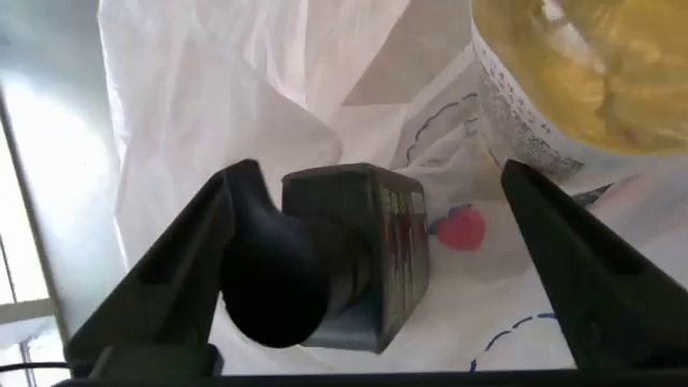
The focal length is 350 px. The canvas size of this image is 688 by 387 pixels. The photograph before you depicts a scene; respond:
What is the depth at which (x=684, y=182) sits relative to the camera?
0.117 meters

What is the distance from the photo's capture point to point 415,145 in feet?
0.684

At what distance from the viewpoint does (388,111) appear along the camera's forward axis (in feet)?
0.707

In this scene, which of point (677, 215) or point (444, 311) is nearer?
point (677, 215)

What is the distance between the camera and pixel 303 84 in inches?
9.17

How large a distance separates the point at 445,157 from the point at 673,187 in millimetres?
99

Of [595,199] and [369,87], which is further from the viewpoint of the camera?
[369,87]

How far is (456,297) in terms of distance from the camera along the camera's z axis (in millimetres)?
168

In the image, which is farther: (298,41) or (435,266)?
(298,41)

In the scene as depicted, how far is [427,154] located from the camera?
0.670 feet

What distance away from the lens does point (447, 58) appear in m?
0.208

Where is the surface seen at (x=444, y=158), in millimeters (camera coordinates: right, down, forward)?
(58, -19, 200)

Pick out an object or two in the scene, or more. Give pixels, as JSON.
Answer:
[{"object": "dark pack", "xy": [366, 253]}, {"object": "bottle", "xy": [581, 75]}]

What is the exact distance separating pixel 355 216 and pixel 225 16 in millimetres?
237

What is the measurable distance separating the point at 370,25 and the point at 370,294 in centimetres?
17.9

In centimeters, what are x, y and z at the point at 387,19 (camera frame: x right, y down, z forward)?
(2.7, -10.5, 21.4)

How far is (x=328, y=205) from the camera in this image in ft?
0.386
